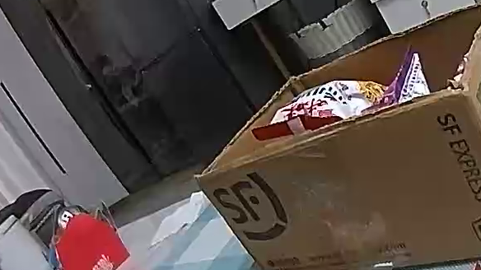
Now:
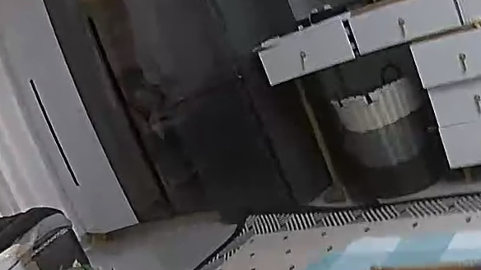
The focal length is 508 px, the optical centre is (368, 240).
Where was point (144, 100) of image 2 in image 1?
[114, 76]
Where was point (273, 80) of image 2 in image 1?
[229, 25]
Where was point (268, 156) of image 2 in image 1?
[239, 100]
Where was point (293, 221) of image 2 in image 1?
hidden
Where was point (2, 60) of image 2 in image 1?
out of view
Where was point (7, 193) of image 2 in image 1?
out of view
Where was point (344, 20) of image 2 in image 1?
out of view
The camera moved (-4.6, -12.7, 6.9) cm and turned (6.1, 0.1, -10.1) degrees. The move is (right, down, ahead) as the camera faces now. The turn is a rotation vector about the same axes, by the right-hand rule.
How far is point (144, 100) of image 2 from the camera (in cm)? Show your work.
Same point in image 1: (114, 76)
Lens distortion: too large to triangulate
Depth ≈ 242.3 cm
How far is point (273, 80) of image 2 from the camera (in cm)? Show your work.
Same point in image 1: (229, 25)
Lens distortion: too large to triangulate
Depth ≈ 191.1 cm
